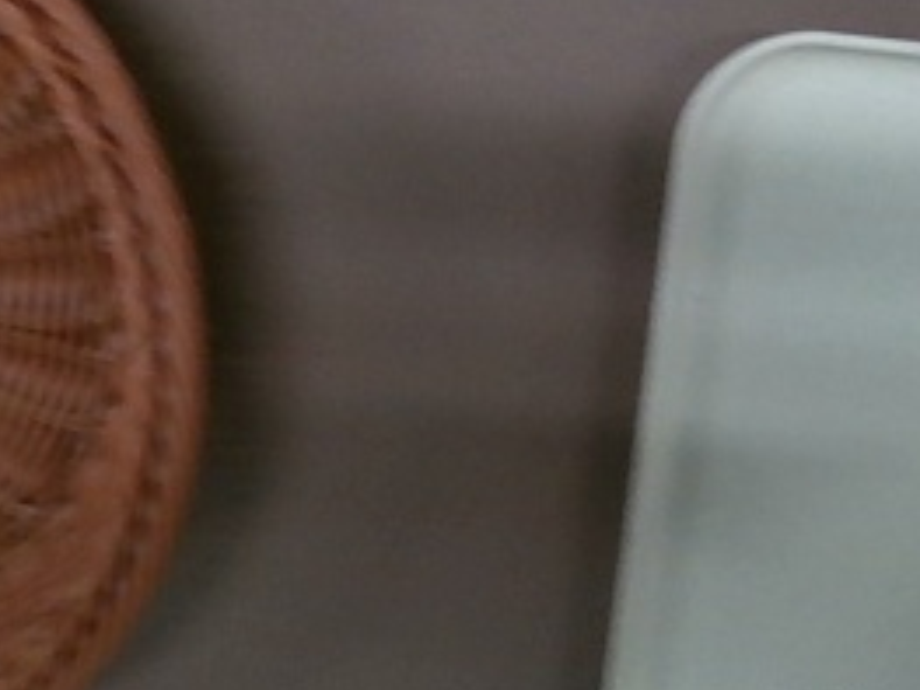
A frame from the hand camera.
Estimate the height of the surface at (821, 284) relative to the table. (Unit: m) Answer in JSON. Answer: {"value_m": 0.000}
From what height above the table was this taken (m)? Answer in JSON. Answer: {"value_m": 0.369}
